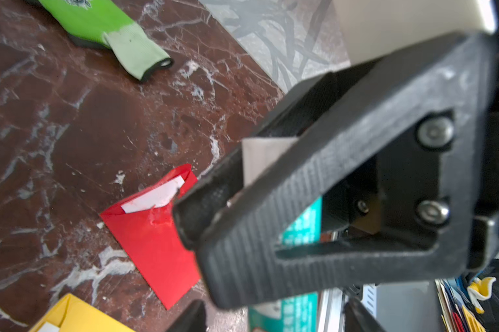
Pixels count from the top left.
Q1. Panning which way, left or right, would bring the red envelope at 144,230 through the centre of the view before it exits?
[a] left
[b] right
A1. a

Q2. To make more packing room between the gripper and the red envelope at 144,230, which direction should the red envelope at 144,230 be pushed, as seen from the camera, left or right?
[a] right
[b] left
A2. b

